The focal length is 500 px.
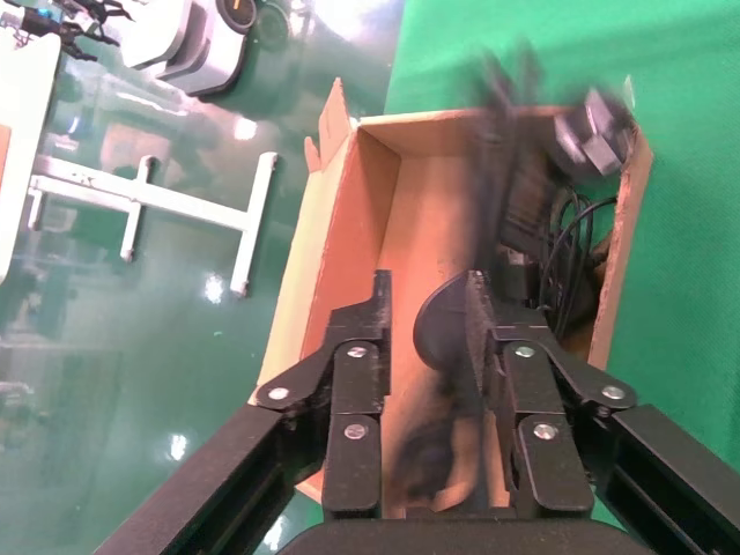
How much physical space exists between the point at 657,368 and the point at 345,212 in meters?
0.216

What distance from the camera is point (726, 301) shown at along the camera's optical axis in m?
0.232

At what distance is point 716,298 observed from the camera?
0.771ft

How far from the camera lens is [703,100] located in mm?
252

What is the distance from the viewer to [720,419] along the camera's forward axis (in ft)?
0.743

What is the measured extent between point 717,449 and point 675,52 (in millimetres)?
208

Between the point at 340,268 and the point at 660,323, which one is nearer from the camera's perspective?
the point at 660,323

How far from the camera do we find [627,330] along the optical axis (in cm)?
25.9

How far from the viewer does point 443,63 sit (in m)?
0.369

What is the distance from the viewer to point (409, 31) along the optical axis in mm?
396

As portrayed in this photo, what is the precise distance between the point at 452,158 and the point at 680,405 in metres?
0.206

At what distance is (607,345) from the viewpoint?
258mm

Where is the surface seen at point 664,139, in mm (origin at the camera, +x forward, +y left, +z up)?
(261, -158, 75)

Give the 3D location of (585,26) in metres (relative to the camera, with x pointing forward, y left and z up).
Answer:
(0.300, -0.132, 0.154)

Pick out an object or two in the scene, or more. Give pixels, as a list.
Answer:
- power cord (576, 257)

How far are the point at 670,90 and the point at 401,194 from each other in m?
0.182
